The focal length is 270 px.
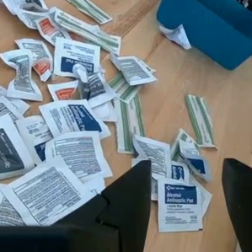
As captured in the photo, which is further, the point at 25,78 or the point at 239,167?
the point at 25,78

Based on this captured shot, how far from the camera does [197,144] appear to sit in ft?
1.067

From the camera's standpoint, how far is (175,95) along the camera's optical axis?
365 millimetres

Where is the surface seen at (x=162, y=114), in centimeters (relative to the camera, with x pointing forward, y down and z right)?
(33.2, -1.3, 4.5)

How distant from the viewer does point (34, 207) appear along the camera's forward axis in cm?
21.1

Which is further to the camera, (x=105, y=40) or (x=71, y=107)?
(x=105, y=40)

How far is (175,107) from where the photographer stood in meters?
0.351

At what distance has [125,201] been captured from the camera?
0.230ft

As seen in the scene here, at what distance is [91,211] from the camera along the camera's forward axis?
2.60 inches

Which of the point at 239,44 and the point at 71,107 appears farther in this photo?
the point at 239,44

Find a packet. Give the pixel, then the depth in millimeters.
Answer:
(182,201), 262 millimeters

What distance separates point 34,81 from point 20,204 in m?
0.128

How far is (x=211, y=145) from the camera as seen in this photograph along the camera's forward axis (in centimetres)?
33.2

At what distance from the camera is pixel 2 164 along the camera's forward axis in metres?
0.222

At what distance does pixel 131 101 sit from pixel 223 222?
168mm

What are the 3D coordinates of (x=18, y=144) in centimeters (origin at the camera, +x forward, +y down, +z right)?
(23.1, 1.5, -8.5)

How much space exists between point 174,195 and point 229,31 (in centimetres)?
29.3

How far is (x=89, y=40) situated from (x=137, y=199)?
0.309m
